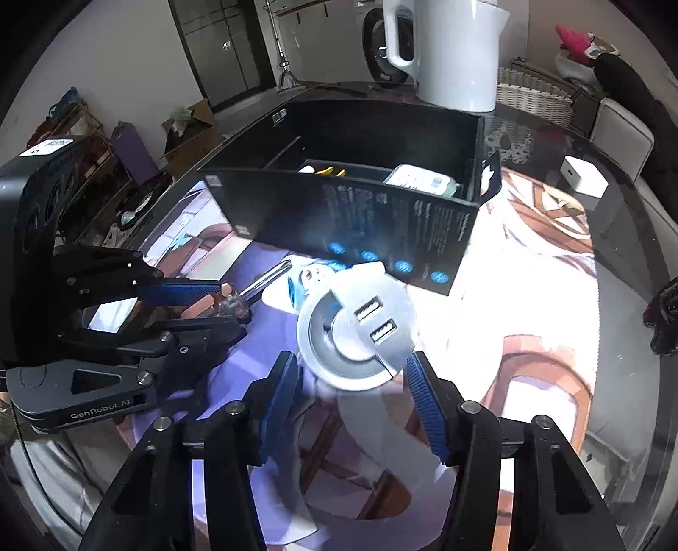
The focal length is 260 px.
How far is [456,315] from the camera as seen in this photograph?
14.6 centimetres

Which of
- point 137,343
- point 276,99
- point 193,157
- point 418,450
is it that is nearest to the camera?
point 137,343

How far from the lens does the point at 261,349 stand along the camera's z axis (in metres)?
0.151

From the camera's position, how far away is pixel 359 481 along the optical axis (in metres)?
0.107

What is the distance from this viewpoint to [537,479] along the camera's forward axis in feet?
0.138

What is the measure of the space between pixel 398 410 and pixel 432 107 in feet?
0.669

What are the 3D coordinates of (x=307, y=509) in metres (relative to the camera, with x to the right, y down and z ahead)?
(-0.023, 0.113, 0.101)

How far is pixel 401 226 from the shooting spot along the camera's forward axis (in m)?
0.120

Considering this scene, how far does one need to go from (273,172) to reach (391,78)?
4.288 ft

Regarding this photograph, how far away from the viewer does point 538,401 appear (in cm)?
11.2

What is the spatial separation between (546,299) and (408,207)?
0.398ft

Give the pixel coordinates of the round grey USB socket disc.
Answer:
(360, 331)

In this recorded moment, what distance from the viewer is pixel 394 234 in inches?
5.03

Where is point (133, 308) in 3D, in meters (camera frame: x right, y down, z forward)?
(-0.208, 0.014, 0.184)

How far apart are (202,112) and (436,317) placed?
1688 mm

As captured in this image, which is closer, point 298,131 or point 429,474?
point 429,474

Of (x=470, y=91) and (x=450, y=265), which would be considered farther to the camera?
(x=470, y=91)

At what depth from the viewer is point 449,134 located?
0.163 meters
